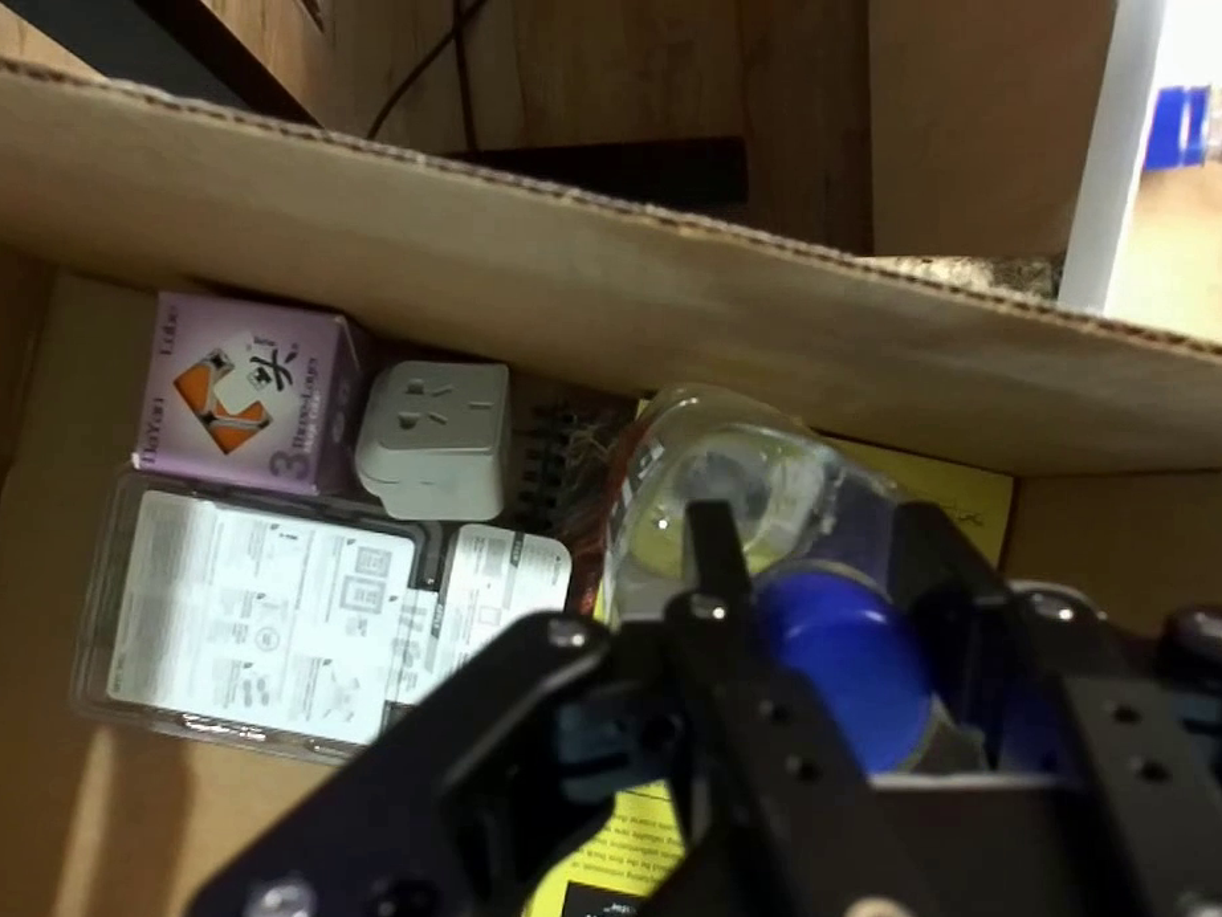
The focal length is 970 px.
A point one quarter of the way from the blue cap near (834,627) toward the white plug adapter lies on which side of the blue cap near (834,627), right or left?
Left.
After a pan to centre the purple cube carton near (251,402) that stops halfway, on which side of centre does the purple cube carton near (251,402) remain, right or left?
Left.
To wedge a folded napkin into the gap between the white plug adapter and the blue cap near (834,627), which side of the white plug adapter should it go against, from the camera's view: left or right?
Right.
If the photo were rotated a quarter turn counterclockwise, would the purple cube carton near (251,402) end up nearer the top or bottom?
Bottom.
